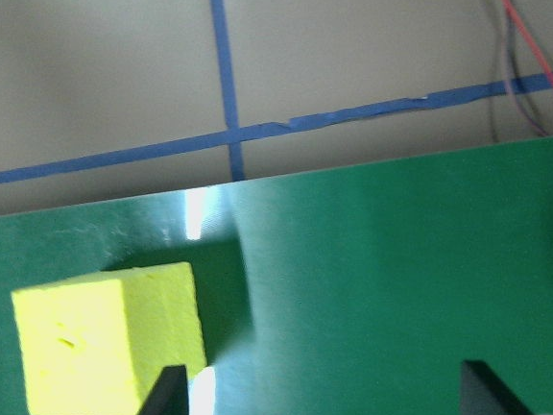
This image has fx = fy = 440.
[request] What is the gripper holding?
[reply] Nothing, it seems
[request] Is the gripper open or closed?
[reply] The gripper is open.
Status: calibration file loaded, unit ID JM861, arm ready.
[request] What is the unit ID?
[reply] JM861
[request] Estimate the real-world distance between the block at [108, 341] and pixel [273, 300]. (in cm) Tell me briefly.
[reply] Around 8 centimetres, point to point.
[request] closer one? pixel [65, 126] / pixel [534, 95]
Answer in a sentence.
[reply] Pixel [534, 95] is closest.
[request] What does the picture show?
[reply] A bright yellow-green block sits on a shiny dark green surface, with blue tape lines on a pale surface behind it and dark gripper tips at the bottom edge.
